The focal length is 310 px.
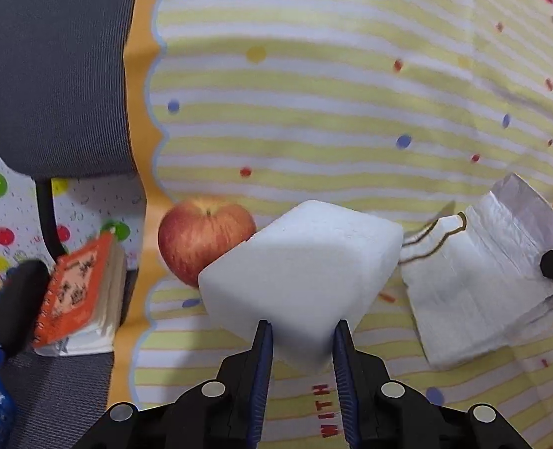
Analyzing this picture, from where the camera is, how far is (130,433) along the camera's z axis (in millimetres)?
54

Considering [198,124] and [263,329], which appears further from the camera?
[198,124]

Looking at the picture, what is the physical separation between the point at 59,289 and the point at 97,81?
170mm

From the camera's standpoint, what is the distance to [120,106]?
0.208 meters

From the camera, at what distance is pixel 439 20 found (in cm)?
19.1

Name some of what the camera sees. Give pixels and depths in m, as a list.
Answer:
- white foam block (304, 265): 0.137 m
- napkin (473, 285): 0.190 m
- orange notebook (80, 290): 0.198 m
- red apple (199, 240): 0.208 m
- yellow striped cloth (348, 91): 0.215 m

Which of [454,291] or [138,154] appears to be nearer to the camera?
[454,291]

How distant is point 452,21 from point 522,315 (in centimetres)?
24.4

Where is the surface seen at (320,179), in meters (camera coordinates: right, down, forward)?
(0.037, -0.038, 0.256)

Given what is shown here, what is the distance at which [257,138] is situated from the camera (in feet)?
0.764

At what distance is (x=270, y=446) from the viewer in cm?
13.5

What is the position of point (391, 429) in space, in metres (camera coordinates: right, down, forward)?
(0.027, 0.049, 0.058)

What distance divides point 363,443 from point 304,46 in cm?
22.8

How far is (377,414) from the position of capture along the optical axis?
0.063 m

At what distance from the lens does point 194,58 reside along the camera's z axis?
0.641 feet

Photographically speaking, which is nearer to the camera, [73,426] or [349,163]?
[73,426]

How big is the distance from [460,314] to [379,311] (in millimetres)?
61

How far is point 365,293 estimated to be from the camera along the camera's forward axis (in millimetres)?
130
